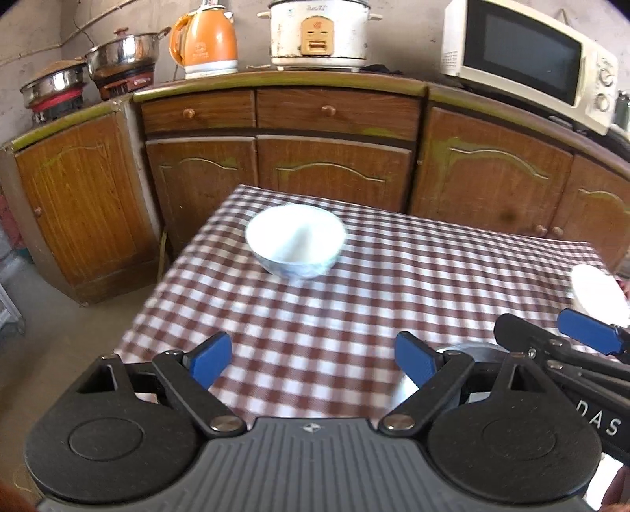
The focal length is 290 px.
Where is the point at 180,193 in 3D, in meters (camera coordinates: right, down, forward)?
(-0.404, -0.224, 0.802)

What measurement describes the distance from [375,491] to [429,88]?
635mm

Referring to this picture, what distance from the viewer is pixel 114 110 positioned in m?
0.59

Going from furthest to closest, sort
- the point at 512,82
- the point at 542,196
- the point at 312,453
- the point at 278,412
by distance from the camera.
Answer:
the point at 542,196 > the point at 512,82 > the point at 278,412 > the point at 312,453

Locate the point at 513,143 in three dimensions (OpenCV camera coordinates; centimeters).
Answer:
(43.3, -26.8, 48.4)

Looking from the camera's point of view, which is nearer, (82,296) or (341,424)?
(341,424)

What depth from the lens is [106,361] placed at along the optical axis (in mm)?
79

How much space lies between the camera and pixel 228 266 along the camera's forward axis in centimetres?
41.5

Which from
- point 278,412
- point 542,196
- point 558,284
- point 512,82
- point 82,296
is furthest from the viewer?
point 82,296

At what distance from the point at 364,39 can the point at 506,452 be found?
33.49 inches

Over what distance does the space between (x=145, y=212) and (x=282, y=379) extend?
2.670 feet

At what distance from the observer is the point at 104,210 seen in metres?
0.74

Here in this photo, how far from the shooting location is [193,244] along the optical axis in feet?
1.46

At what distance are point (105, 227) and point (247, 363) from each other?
80.8 centimetres

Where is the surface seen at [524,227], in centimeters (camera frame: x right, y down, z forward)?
(52.5, -10.0, 58.6)

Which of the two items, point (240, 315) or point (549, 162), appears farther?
point (549, 162)

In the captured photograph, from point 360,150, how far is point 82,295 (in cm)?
107.7

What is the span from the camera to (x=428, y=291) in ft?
1.27

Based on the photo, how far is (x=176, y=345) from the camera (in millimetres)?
307

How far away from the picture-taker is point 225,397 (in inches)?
10.62

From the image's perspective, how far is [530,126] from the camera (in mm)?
440

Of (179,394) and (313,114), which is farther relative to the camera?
(313,114)

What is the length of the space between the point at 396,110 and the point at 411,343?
564 mm
